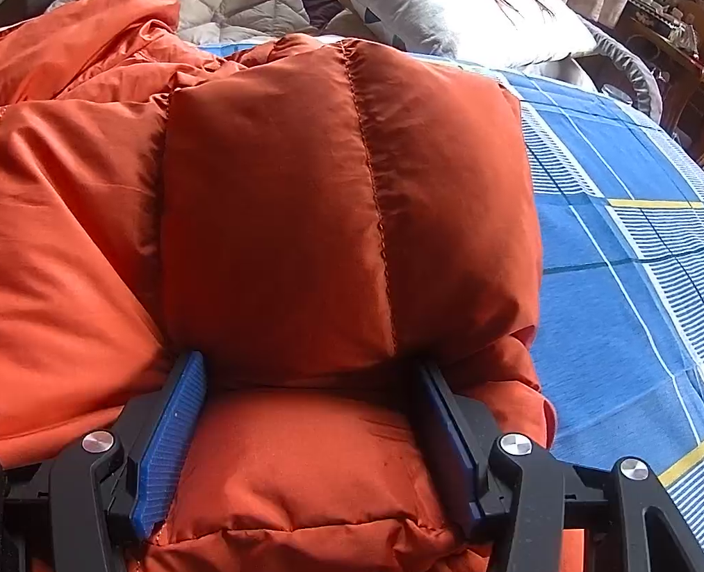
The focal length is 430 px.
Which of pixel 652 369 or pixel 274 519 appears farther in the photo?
pixel 652 369

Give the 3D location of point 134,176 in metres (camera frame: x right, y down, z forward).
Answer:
(-0.063, -0.032, 0.111)

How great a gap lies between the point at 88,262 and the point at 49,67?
0.406 ft

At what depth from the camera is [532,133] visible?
0.267 m

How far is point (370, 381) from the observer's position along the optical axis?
109 millimetres

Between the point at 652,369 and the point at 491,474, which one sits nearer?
the point at 491,474

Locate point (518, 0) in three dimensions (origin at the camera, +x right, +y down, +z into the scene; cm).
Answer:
(29.1, -46.0, 55.2)

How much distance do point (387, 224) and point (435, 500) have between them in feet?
0.210

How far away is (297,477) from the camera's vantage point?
0.082m

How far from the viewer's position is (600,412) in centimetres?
14.6

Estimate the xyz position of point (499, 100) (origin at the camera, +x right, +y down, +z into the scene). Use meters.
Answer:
(0.048, -0.058, 0.121)

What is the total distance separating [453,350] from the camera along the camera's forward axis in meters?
0.107

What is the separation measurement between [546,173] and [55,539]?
0.918 ft

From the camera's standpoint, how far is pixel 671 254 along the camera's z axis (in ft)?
0.740

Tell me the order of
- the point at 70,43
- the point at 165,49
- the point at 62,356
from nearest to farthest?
the point at 62,356 → the point at 70,43 → the point at 165,49

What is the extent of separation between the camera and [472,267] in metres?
0.101

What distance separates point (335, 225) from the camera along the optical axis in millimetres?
101

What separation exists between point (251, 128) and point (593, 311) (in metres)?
0.168

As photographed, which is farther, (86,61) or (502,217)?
(86,61)

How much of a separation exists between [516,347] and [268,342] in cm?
6.4

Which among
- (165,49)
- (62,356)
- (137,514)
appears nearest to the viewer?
(137,514)

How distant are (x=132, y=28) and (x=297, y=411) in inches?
8.16

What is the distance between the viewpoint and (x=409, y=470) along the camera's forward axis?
3.42 inches
